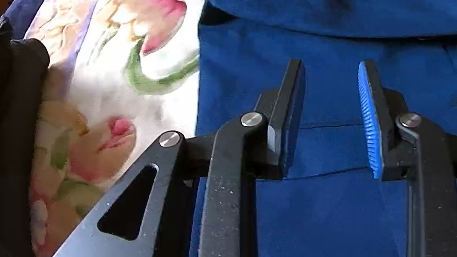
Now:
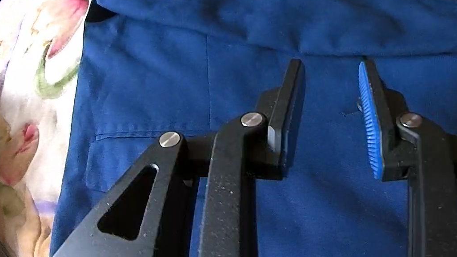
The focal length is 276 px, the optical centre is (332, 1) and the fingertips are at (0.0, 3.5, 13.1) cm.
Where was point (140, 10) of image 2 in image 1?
[268, 17]
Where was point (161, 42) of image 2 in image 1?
[293, 47]
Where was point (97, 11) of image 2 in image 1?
[213, 15]
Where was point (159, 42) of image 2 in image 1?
[292, 47]
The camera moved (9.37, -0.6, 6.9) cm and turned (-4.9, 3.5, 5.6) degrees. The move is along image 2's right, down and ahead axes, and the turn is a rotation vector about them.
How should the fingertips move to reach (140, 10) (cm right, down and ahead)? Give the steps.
Match in image 1: (268, 17)
Lens distortion: too large to triangulate
Depth by eye ≈ 21.1 cm
Right of the camera ≈ -17.9 cm
Down from the camera ≈ 0.8 cm
Offset = (right, down, depth) - fingertips = (-17.9, 0.8, 21.1) - (0.0, 3.5, 13.1) = (-17.9, -2.7, 8.0) cm
Between the fingers? no
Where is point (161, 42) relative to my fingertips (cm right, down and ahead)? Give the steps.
Match in image 1: (293, 47)
Lens distortion: too large to triangulate
Depth by eye ≈ 19.9 cm
Right of the camera ≈ -14.5 cm
Down from the camera ≈ 3.4 cm
Offset = (right, down, depth) - fingertips = (-14.5, 3.4, 19.9) - (0.0, 3.5, 13.1) = (-14.5, -0.1, 6.8) cm
Between the fingers? no
